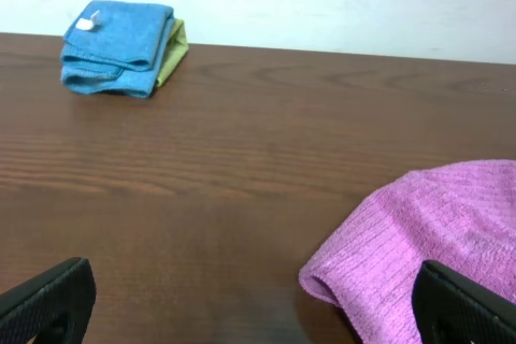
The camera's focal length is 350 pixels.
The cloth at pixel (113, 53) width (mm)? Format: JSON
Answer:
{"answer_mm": 118}
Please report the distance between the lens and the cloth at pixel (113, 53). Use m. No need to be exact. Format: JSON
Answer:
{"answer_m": 0.43}
